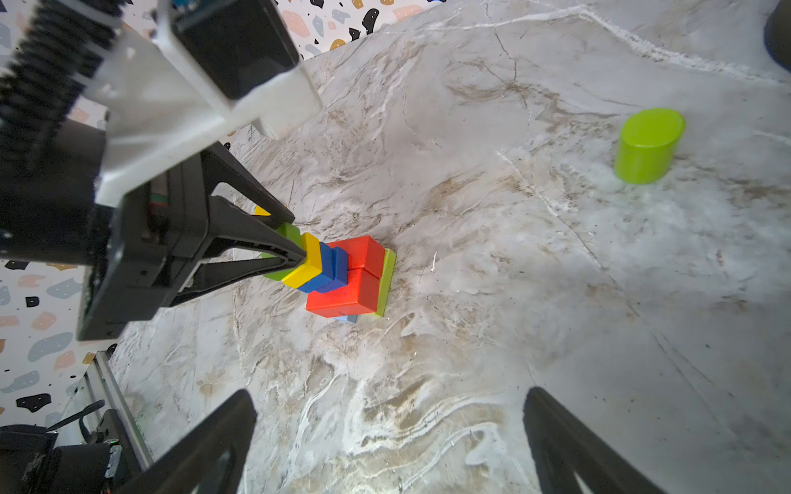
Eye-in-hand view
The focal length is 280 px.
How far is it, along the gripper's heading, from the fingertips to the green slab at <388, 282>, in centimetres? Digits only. 16.2
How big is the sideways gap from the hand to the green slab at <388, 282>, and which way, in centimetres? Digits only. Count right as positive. 0.2
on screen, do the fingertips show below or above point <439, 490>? above
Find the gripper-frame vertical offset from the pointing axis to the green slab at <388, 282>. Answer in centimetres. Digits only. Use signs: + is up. -6.4
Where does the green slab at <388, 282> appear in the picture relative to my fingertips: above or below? above
